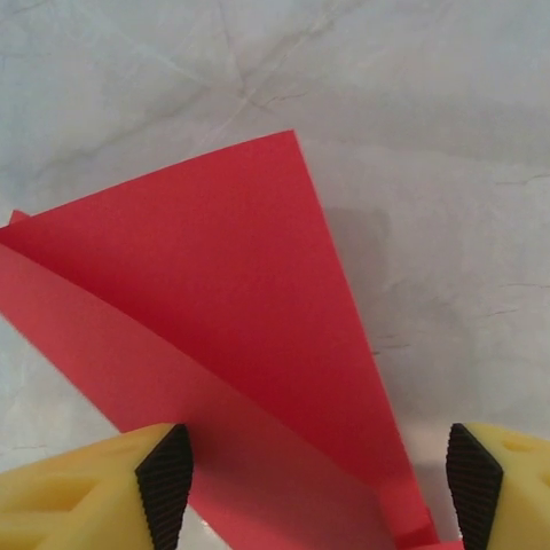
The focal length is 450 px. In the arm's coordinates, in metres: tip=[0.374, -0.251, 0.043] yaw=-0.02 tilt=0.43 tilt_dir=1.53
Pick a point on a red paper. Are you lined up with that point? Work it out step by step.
Red paper: pixel (212, 252)
Going straight down, the gripper lands at: (317, 417)
Gap right in the picture ≈ -0.025 m
Gap up in the picture ≈ 0.041 m
Picture right, in the arm's axes = (cos(yaw), sin(yaw)) = (cos(-0.02), sin(-0.02)) = (1.000, -0.020)
Picture up, in the arm's axes = (-sin(yaw), cos(yaw)) = (0.020, 1.000)
Move = gap right × picture right + gap up × picture up = -0.025 × (1.000, -0.020) + 0.041 × (0.020, 1.000) = (-0.024, 0.042) m
Target = tip + move = (0.374, -0.251) + (-0.024, 0.042) = (0.350, -0.209) m
Length of the move = √((-0.024)² + 0.042²) = 0.048 m
Lined up (within 0.02 m)? 0.048 ≥ 0.02, so no
